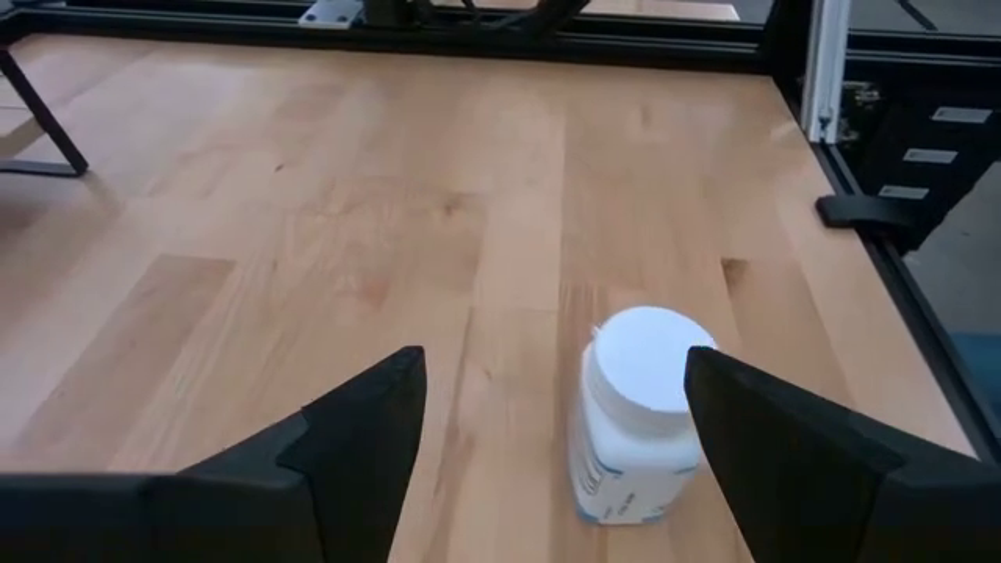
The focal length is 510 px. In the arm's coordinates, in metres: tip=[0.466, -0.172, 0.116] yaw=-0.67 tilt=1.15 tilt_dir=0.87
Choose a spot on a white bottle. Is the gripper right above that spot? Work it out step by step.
White bottle: pixel (640, 413)
Spot straight below the gripper: (515, 554)
Offset right in the image ~ 0.031 m
Offset up in the image ~ 0.013 m
Image right, in the arm's axes = (cos(yaw), sin(yaw)) = (cos(-0.67), sin(-0.67)) = (0.784, -0.621)
Image up, in the arm's axes = (-sin(yaw), cos(yaw)) = (0.621, 0.784)
Move = offset right * image right + offset up * image up = 0.031 * (0.784, -0.621) + 0.013 * (0.621, 0.784) = (0.032, -0.009) m
New position = tip + move = (0.466, -0.172) + (0.032, -0.009) = (0.498, -0.181) m
Distance to move = sqrt(0.032**2 + (-0.009)**2) = 0.033 m
Lined up (within 0.02 m)? 0.033 >= 0.02, so no
